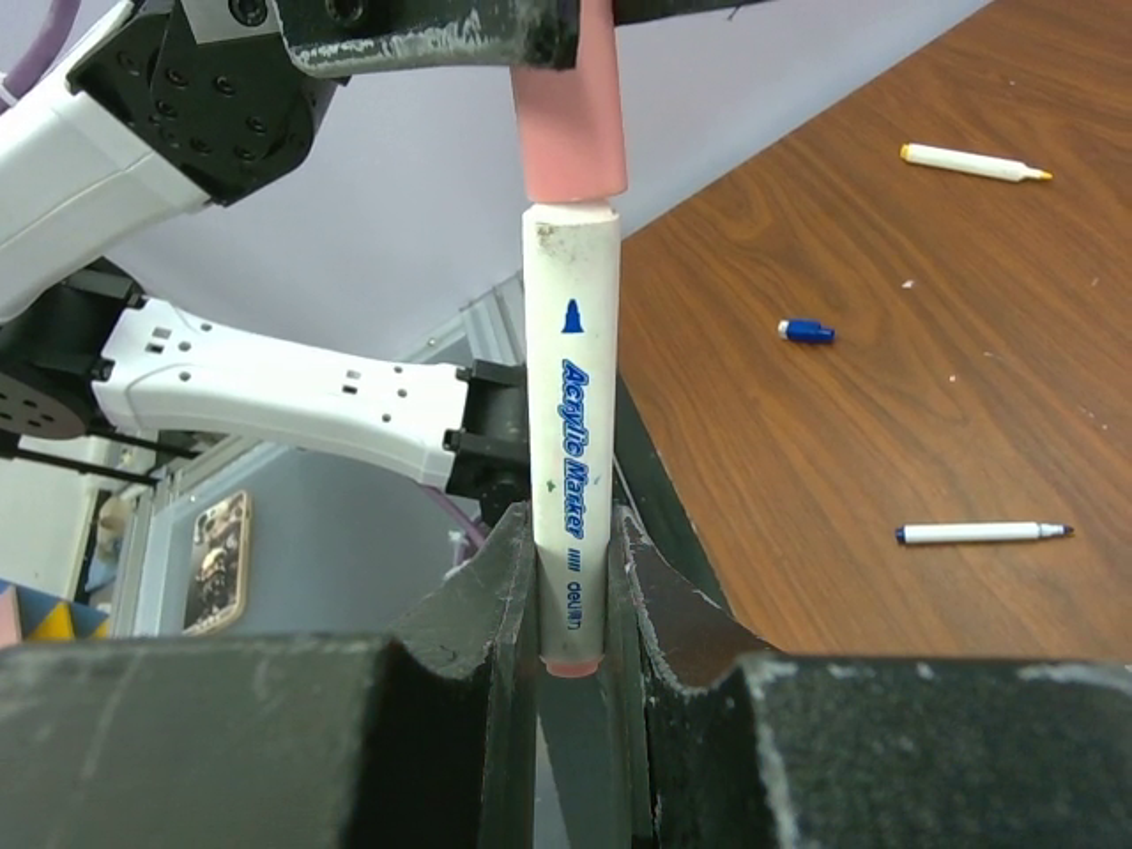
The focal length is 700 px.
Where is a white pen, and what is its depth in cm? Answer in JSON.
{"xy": [922, 154], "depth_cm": 54.1}
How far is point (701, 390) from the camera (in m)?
0.539
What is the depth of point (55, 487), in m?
2.339
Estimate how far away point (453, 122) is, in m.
0.590
